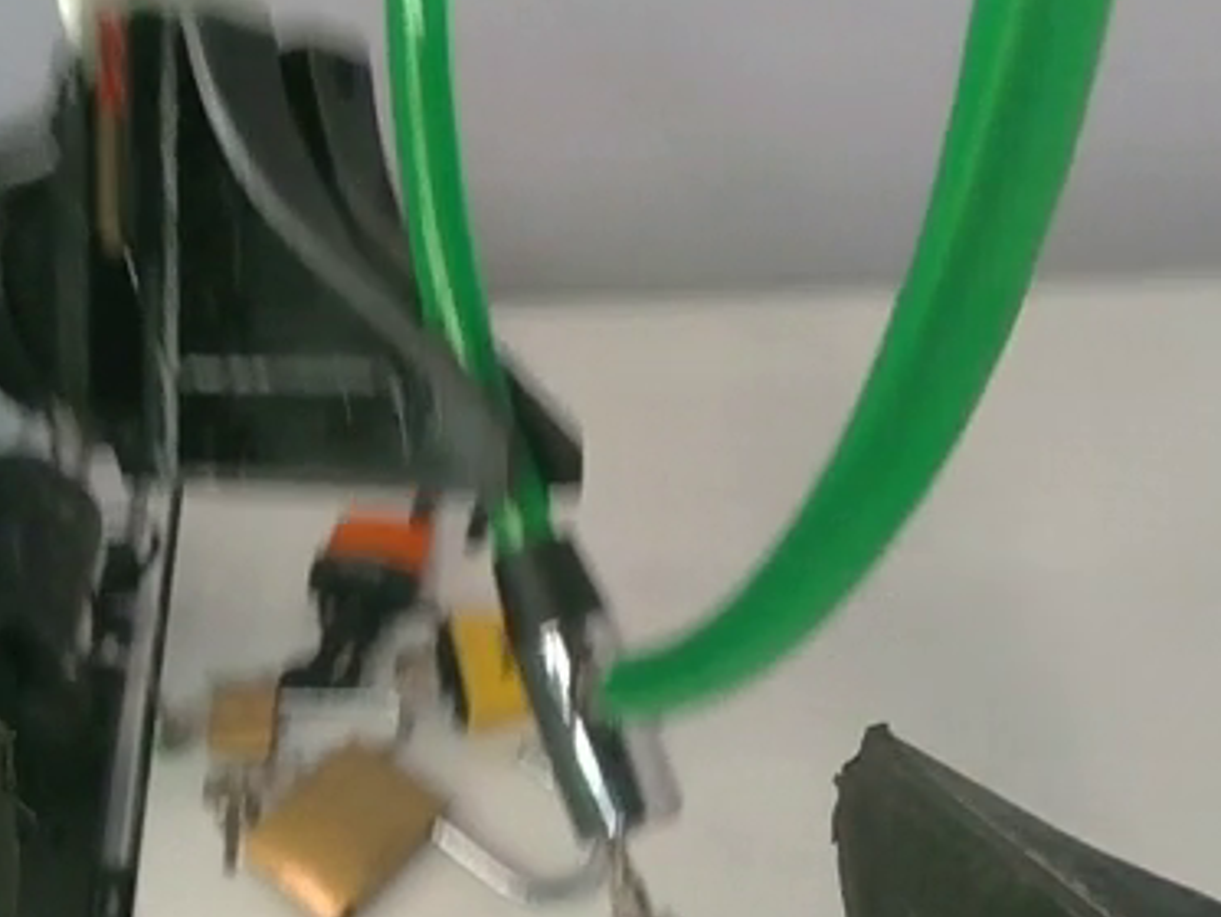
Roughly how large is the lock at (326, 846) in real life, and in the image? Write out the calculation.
True size ~ 6.5 cm
Opposite edges: (283, 890), (404, 769)
Size in pixels = sqrt((404 - 283)**2 + (890 - 769)**2) = 171 px
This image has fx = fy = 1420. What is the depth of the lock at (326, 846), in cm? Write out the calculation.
Depth = focal length * true size / size in pixels = 1420 * 6.5 / 171 = 54.0 cm
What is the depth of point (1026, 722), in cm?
56.1
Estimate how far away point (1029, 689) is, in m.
0.569
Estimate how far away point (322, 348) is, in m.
0.285
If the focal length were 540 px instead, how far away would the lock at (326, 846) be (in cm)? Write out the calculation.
Depth = focal length * true size / size in pixels = 540 * 6.5 / 171 = 20.5 cm
